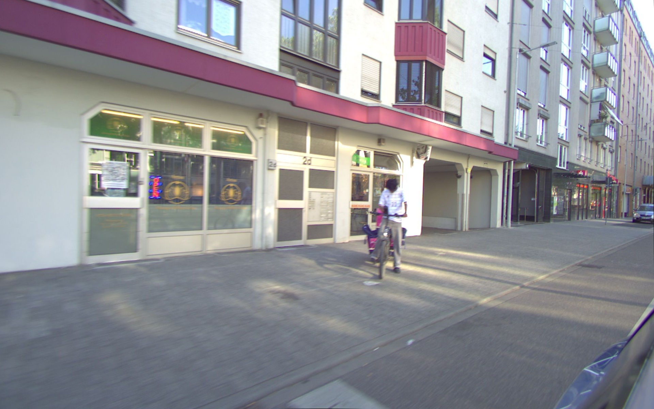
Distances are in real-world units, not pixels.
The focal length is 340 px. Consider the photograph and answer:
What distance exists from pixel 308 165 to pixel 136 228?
4.50 meters

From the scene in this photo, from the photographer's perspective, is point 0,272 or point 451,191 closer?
point 0,272

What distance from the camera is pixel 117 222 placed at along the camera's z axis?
652cm

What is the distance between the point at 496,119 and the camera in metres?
16.8

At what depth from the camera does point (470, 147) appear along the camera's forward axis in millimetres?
14004

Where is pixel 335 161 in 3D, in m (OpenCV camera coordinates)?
(0.38, -1.13, 10.09)

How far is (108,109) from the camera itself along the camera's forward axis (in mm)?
6368

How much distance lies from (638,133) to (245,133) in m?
54.3

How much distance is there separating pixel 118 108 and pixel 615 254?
1312 cm

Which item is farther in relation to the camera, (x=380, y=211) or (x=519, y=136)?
(x=519, y=136)

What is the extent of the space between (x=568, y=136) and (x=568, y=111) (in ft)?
5.62

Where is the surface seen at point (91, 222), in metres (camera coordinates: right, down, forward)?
(-4.29, 0.39, 6.27)

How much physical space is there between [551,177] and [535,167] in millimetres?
1211

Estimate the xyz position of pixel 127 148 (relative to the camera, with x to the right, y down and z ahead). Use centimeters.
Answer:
(-379, -98, 656)

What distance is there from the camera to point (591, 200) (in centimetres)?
2914

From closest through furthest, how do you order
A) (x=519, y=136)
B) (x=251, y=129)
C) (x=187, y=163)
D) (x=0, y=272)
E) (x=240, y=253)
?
(x=0, y=272)
(x=240, y=253)
(x=251, y=129)
(x=187, y=163)
(x=519, y=136)

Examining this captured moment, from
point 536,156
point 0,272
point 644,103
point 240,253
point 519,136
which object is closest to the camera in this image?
point 0,272

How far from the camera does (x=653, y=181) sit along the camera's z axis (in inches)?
1877

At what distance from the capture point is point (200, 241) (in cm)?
756

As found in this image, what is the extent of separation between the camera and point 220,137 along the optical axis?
25.6 ft

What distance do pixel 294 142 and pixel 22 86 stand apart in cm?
546

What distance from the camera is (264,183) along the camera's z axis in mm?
8472

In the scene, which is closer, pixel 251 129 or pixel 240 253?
pixel 240 253
